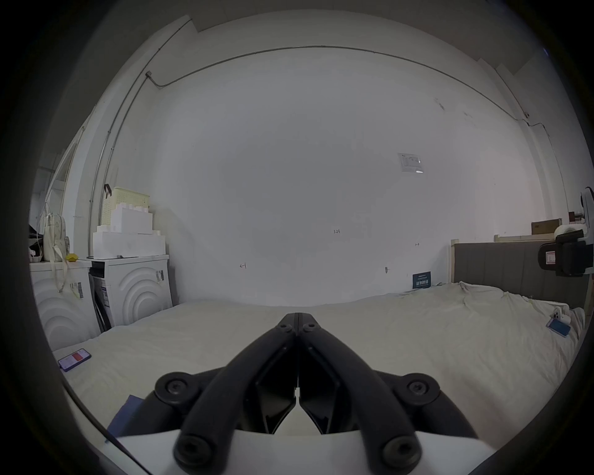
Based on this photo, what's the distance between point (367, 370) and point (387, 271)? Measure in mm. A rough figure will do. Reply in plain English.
Estimated: 1222 mm.
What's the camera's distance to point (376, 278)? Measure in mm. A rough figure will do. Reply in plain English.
1106 mm or so.
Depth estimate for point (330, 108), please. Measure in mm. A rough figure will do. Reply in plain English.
Maybe 1171 mm.
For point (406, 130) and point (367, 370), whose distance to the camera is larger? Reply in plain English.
Point (406, 130) is farther.
